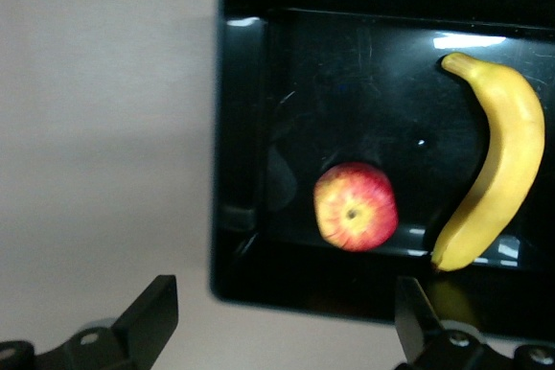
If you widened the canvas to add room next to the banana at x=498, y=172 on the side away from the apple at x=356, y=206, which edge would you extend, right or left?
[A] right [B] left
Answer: [A]
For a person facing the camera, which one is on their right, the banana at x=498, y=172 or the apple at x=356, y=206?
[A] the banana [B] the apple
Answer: [B]
